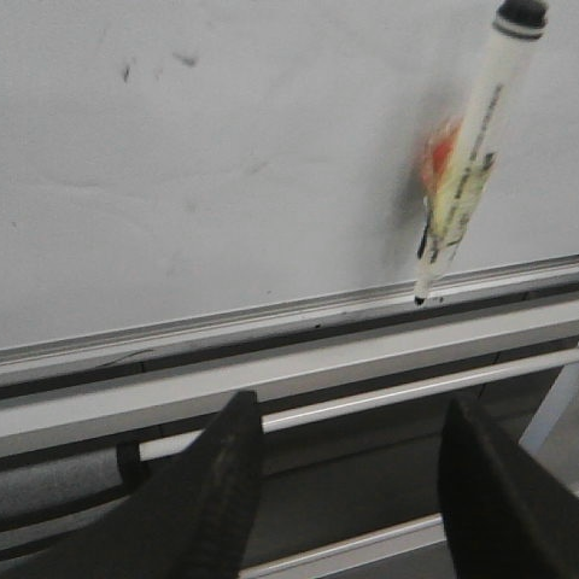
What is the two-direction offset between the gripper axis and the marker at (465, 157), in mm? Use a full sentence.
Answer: In the tool frame, pointing the fingers straight at the marker at (465, 157) calls for a shift of 40 millimeters right and 34 millimeters up.
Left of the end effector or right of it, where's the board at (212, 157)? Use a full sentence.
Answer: To bring the tool in line with the board at (212, 157), nudge it left.
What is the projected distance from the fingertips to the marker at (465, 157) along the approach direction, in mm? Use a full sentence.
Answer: The remaining forward travel before the fingers are even with the marker at (465, 157) is 109 millimeters.
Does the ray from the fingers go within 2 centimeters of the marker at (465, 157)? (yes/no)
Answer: no
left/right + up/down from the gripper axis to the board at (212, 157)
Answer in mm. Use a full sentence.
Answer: In the gripper frame, pointing the fingers straight at the board at (212, 157) calls for a shift of 48 millimeters left and 35 millimeters up.
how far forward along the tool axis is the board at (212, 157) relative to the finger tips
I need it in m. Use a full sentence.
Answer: Counting only the direction the gripper points, the board at (212, 157) is ahead of the jaw tips by 0.109 meters.
